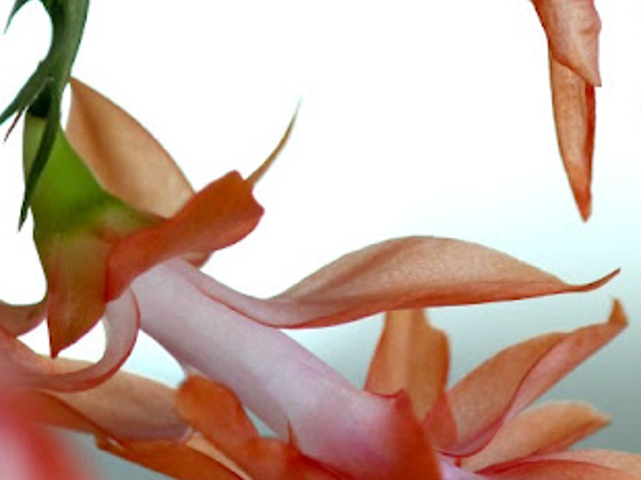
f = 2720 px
The coral pink petal at x=125, y=154 lies at a distance from point x=218, y=216 of about 3.8 centimeters.
Going straight from the curled petal at x=400, y=284 to the salmon colored flower at x=333, y=421 covers 1.1 centimeters.
The z-distance from the camera to the coral pink petal at x=125, y=154 is 20.6 centimeters.
Along the camera's viewing axis, point x=218, y=216 is 16.9 centimeters out.
The distance between the lens and the salmon colored flower at x=333, y=421 is 18.5 centimeters.
